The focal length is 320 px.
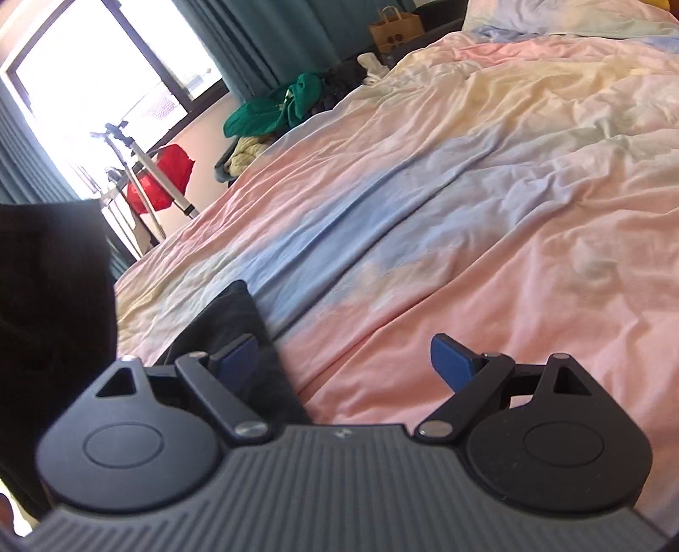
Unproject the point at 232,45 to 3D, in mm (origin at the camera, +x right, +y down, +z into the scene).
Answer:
(-629, -1206, 1360)

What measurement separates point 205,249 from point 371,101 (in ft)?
1.582

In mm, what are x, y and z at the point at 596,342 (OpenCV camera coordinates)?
(163, 51, 154)

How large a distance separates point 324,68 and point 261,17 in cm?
50.4

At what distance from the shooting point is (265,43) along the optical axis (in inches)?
55.84

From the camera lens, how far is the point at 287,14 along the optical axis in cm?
137.0

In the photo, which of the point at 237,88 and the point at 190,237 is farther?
the point at 237,88

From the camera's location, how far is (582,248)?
0.205 metres

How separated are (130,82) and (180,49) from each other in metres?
0.395

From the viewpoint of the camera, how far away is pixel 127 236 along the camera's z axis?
3.579 feet

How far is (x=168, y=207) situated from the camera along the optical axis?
1.399 metres

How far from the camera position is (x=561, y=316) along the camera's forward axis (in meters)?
0.182

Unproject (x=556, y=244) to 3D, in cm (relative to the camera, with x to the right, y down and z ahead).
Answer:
(17.6, -1.7, 22.2)

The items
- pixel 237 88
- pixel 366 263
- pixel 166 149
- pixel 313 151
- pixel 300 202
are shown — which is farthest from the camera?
pixel 237 88

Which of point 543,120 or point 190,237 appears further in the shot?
point 190,237

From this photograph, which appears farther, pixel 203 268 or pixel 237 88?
pixel 237 88

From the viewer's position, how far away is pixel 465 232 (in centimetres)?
27.8

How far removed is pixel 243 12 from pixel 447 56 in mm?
1340

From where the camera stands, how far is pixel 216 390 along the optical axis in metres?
0.071

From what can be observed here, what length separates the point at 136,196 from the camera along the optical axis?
1295mm

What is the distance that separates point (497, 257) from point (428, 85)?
0.533 metres

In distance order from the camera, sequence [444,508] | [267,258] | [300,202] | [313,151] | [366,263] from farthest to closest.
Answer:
1. [313,151]
2. [300,202]
3. [267,258]
4. [366,263]
5. [444,508]

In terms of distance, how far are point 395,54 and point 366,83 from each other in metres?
0.220
